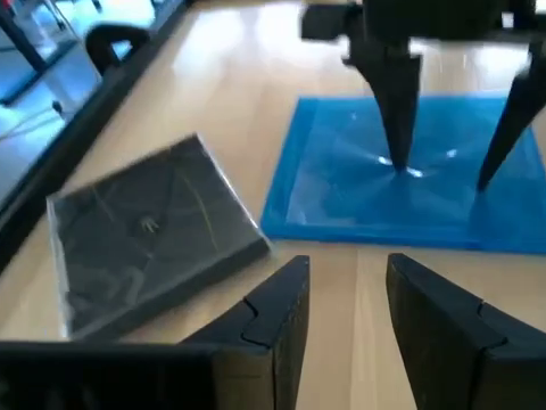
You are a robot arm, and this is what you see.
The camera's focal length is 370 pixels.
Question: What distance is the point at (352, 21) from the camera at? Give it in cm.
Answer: Around 20 cm

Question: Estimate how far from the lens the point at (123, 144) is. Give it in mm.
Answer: Around 338 mm

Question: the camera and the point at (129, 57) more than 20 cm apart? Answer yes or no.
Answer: Yes

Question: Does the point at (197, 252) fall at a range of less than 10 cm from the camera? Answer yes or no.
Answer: No

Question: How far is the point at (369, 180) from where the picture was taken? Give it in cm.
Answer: Around 25 cm

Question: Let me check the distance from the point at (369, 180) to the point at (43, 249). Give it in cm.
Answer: Around 23 cm

